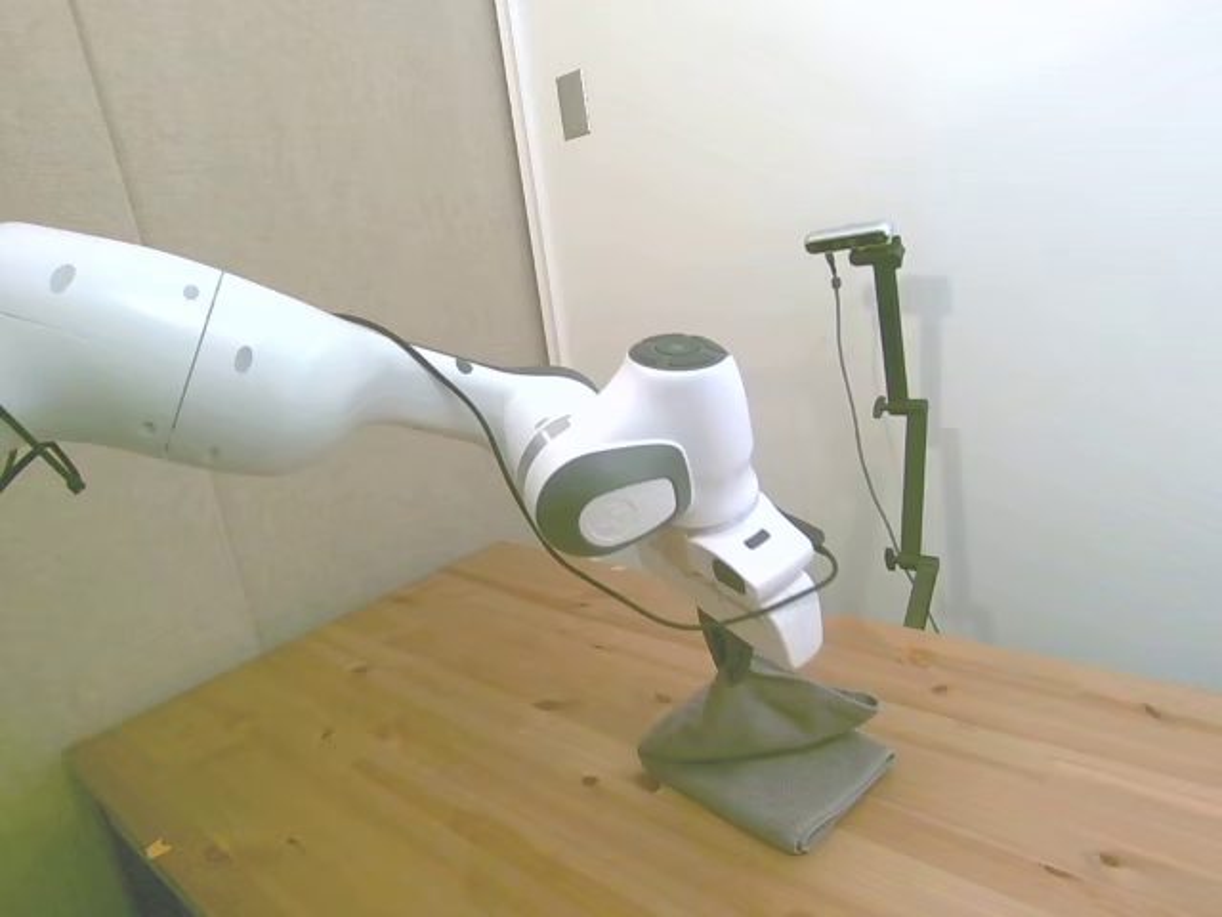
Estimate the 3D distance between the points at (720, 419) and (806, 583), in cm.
14.7
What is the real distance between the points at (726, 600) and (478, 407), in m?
0.25
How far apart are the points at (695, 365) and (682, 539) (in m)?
0.14
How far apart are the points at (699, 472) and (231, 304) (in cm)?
30.8
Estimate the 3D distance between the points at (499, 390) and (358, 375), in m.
0.15
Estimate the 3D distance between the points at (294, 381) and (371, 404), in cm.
10.1
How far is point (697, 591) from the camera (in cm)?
64.9
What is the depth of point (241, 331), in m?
0.38
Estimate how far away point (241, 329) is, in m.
0.38
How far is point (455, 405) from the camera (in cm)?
55.9
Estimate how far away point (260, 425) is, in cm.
39.1
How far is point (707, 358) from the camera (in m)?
0.50
